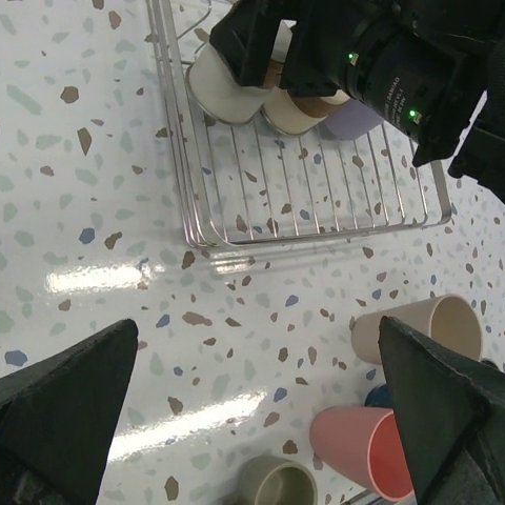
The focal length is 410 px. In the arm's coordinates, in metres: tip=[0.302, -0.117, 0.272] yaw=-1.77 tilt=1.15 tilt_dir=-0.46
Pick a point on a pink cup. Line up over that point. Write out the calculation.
Pink cup: pixel (357, 439)
Going straight down, the gripper lands at: (121, 341)
Offset right in the picture ≈ 0.198 m
Offset up in the picture ≈ -0.087 m
Picture right, in the arm's axes = (cos(yaw), sin(yaw)) = (cos(-1.77), sin(-1.77)) = (-0.198, -0.980)
Picture up, in the arm's axes = (-sin(yaw), cos(yaw)) = (0.980, -0.198)
Move = offset right × picture right + offset up × picture up = 0.198 × (-0.198, -0.980) + (-0.087) × (0.980, -0.198) = (-0.124, -0.177) m
Goal = tip + move = (0.302, -0.117) + (-0.124, -0.177) = (0.178, -0.294) m
Length of the move = √((-0.124)² + (-0.177)²) = 0.216 m
Lined up before moving (within 0.02 m)? 0.216 ≥ 0.02, so no
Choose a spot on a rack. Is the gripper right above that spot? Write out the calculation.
Rack: pixel (257, 186)
Going straight down, the gripper lands at: (121, 341)
Offset right in the picture ≈ 0.133 m
Offset up in the picture ≈ 0.177 m
Picture right, in the arm's axes = (cos(yaw), sin(yaw)) = (cos(-1.77), sin(-1.77)) = (-0.198, -0.980)
Picture up, in the arm's axes = (-sin(yaw), cos(yaw)) = (0.980, -0.198)
Move = offset right × picture right + offset up × picture up = 0.133 × (-0.198, -0.980) + 0.177 × (0.980, -0.198) = (0.147, -0.165) m
Goal = tip + move = (0.302, -0.117) + (0.147, -0.165) = (0.449, -0.282) m
Length of the move = √(0.147² + (-0.165)²) = 0.221 m
Lined up (within 0.02 m)? 0.221 ≥ 0.02, so no
